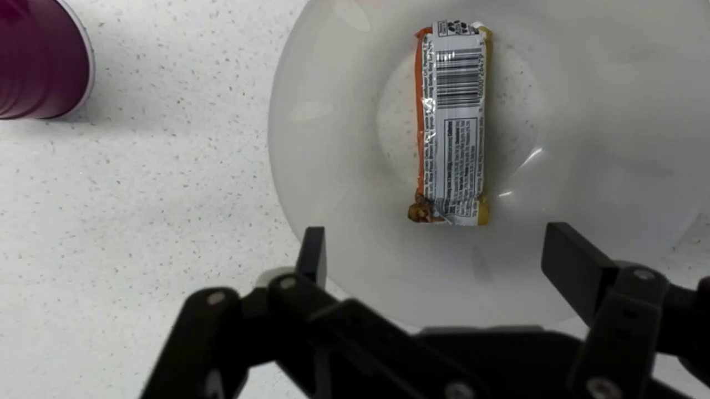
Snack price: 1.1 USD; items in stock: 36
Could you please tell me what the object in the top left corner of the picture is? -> A maroon cup
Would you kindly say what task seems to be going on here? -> The gripper seems to be picking up a wrapped bar from a bowl or placing it there.
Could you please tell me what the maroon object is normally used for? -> Holding drinks
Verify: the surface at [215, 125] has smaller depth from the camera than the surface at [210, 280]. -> Yes.
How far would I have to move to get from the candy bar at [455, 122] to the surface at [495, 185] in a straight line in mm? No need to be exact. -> The distance separating the candy bar at [455, 122] and the surface at [495, 185] is roughly 69 millimetres.
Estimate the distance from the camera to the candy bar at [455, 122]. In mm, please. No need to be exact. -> The distance from the camera to the candy bar at [455, 122] is 227 millimetres.
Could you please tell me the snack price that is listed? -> 1.1 USD
